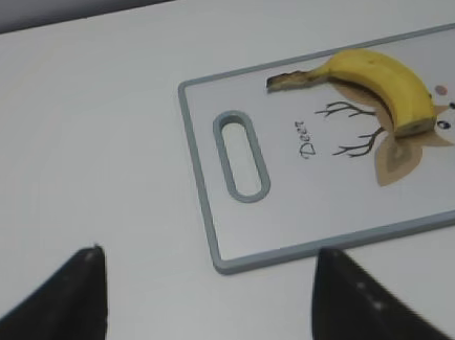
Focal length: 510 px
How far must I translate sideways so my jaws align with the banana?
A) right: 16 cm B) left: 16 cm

A

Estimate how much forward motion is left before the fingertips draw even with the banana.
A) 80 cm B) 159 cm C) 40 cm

C

